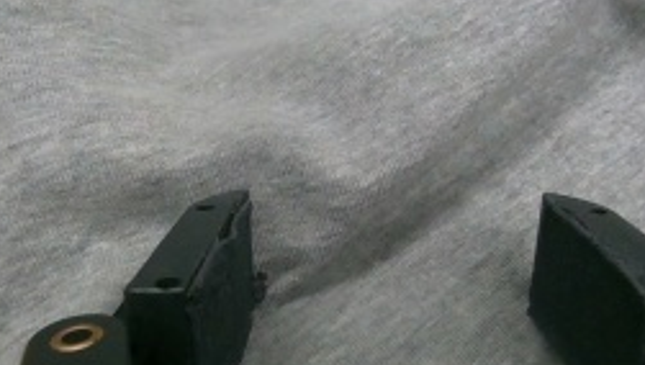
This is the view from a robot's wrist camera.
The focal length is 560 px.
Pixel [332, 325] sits 9.1 centimeters from the camera.
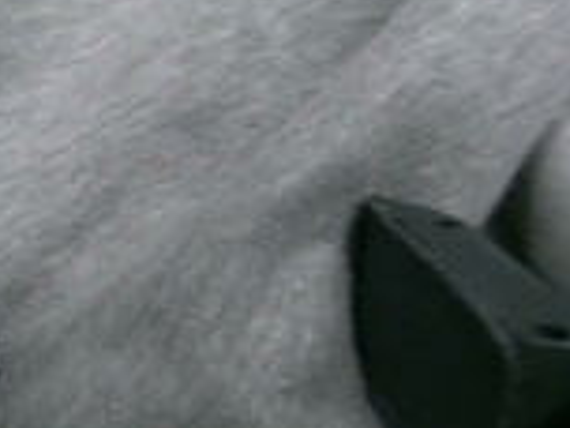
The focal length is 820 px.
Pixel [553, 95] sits 12.3 centimeters from the camera.
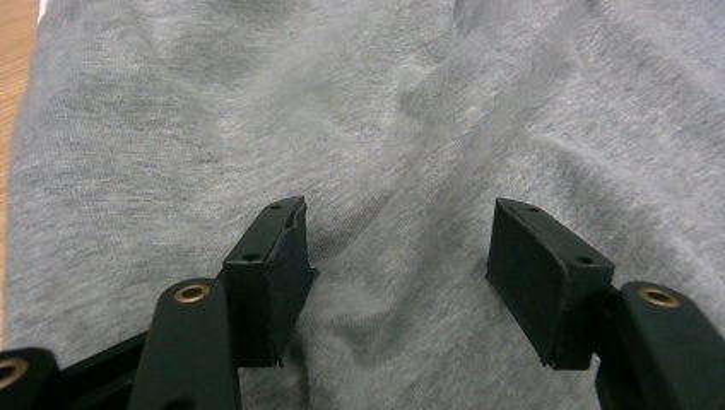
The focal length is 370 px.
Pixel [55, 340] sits 8.4 centimeters from the camera.
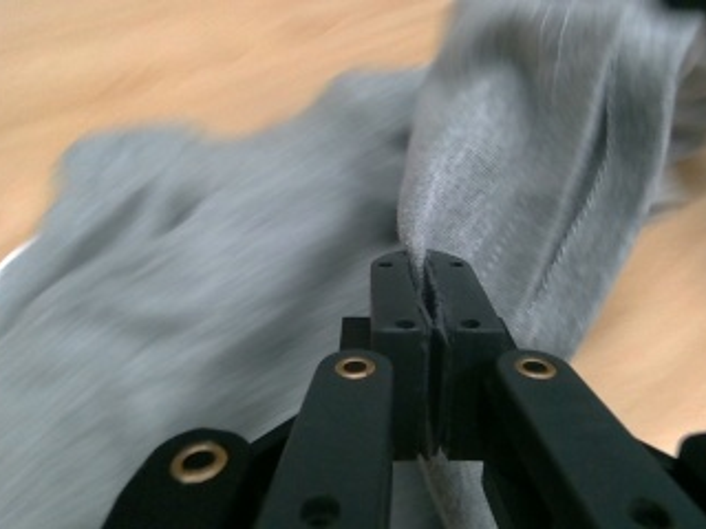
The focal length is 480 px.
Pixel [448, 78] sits 16.4 centimeters from the camera.
